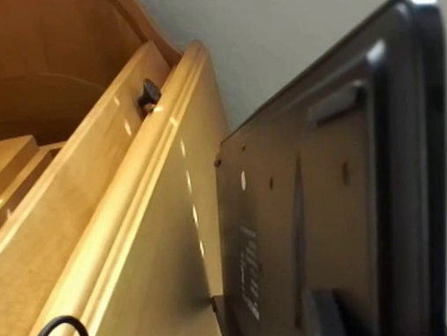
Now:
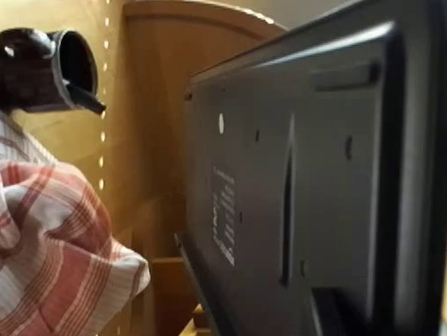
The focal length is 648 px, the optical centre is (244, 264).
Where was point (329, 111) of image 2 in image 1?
moved
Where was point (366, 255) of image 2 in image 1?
moved
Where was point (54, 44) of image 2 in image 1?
out of view
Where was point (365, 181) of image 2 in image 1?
moved
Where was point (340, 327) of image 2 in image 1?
on the gripper
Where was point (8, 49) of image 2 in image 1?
out of view
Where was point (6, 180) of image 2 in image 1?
out of view
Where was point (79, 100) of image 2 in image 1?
out of view
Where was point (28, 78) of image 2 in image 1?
out of view
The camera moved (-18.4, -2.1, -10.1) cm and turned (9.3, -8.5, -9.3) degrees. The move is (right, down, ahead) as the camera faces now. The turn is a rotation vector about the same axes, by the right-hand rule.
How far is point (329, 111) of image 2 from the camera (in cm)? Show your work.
In image 1: it moved, so can't triangulate
Estimated depth ≈ 15.3 cm
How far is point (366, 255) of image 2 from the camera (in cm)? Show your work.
In image 1: it moved, so can't triangulate
Estimated depth ≈ 13.3 cm
